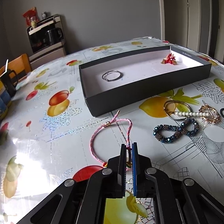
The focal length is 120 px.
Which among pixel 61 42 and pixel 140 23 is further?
pixel 140 23

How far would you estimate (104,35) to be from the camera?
1.265m

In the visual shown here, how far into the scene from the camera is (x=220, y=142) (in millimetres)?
114

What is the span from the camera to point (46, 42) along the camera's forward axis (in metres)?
1.038

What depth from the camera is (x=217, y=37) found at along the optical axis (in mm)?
1755

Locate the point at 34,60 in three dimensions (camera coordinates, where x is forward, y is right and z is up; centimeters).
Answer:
(90.7, -75.1, 48.8)

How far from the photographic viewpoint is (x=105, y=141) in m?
0.162

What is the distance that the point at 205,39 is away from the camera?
60.18 inches

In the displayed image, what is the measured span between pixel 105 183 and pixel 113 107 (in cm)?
14.3

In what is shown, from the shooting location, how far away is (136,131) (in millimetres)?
164

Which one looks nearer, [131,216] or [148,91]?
[131,216]

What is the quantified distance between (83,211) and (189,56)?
0.375m

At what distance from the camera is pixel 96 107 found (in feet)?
0.615

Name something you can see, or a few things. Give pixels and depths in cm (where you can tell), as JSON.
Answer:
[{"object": "pearl clip", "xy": [185, 113], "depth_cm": 15.8}, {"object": "gold chain hoop", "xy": [211, 113]}, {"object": "black box", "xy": [145, 88], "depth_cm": 19.3}, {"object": "wooden chair", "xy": [18, 65]}, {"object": "silver ring bangle", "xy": [112, 74]}, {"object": "pink cord bracelet", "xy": [97, 133]}]

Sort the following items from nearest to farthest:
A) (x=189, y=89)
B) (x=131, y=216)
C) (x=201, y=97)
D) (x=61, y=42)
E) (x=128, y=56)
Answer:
1. (x=131, y=216)
2. (x=201, y=97)
3. (x=189, y=89)
4. (x=128, y=56)
5. (x=61, y=42)

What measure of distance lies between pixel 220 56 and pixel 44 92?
362.3 centimetres

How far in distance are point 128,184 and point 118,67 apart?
0.294 meters

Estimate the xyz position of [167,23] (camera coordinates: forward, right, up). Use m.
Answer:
(1.528, 0.875, 1.557)
